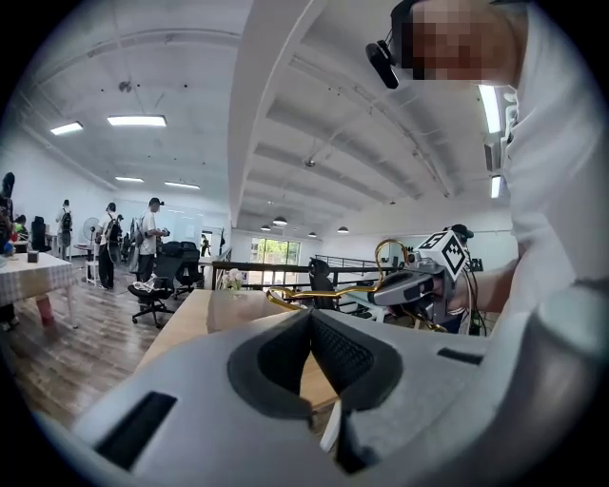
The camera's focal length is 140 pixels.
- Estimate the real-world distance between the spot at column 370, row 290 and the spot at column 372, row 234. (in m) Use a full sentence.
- The segment joining the spot at column 370, row 290 and the spot at column 372, row 234 has a length of 6.50 m.
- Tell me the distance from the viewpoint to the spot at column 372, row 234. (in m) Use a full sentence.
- The range from the camera to the spot at column 372, row 234 is 6.03 m.
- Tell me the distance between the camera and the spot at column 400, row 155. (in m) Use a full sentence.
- The spot at column 400, row 155 lies at roughly 2.83 m from the camera.
